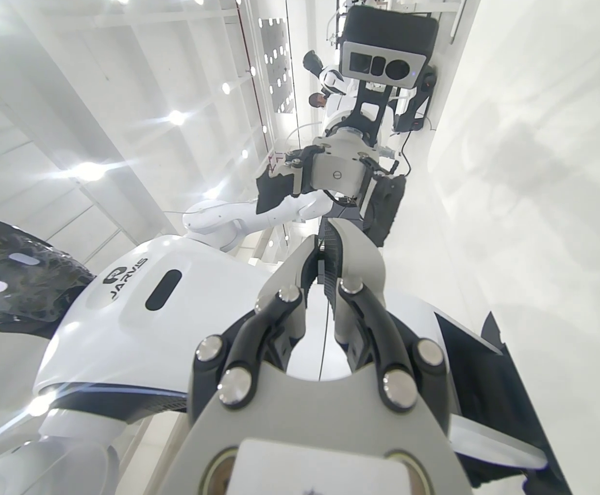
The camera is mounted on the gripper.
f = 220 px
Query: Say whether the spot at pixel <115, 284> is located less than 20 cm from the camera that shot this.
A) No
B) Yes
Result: A) No
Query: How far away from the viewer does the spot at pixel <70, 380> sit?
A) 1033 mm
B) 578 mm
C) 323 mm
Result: C) 323 mm
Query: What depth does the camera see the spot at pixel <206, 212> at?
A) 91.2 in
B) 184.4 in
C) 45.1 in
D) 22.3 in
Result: D) 22.3 in
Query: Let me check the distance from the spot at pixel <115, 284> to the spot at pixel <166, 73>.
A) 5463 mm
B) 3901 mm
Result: A) 5463 mm
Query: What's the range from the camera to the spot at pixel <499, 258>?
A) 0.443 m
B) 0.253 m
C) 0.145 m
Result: B) 0.253 m
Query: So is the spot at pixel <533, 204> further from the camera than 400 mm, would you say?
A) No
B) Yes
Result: A) No
